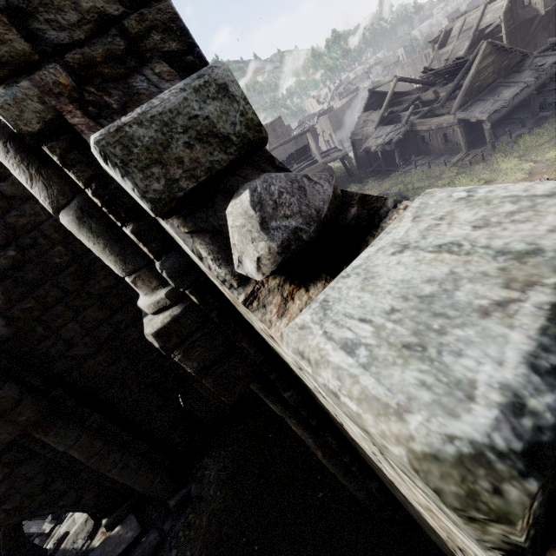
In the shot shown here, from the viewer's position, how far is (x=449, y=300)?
0.66 m

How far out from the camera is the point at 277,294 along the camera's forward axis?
1318mm

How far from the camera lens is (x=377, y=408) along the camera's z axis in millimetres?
574

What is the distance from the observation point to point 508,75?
22.1 meters

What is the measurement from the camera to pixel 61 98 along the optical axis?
1.73 meters

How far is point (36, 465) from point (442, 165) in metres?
28.5

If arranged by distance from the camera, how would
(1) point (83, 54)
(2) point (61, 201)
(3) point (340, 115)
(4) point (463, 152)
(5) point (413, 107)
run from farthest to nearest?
(3) point (340, 115) → (5) point (413, 107) → (4) point (463, 152) → (2) point (61, 201) → (1) point (83, 54)

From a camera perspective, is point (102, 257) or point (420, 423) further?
point (102, 257)

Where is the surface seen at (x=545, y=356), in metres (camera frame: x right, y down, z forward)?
(0.46, 0.14, 0.48)

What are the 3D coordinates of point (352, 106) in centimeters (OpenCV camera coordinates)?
(1665, -3846, 6231)

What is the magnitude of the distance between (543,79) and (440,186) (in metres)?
12.1

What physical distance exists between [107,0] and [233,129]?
4.16 feet

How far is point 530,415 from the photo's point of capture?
0.45 m

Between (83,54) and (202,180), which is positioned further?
(83,54)

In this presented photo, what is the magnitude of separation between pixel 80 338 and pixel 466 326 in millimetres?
7911

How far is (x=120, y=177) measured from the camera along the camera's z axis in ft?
4.66

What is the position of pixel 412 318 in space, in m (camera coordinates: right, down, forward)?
(0.33, 0.10, 0.69)

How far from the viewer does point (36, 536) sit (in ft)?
31.1

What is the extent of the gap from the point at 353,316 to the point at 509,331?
0.35 meters

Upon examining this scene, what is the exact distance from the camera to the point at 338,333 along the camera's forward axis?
31.0 inches

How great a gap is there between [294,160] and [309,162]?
664 centimetres

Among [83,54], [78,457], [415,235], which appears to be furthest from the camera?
[78,457]

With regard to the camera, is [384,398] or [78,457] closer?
[384,398]
